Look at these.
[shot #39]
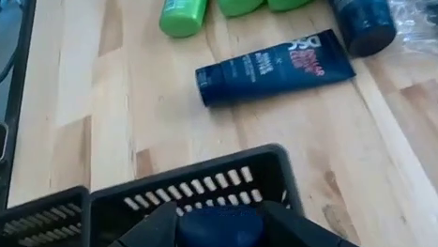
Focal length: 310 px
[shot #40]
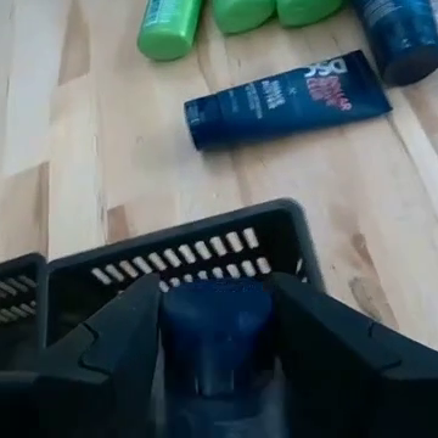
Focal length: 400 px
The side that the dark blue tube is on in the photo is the right.
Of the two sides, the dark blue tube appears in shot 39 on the right.
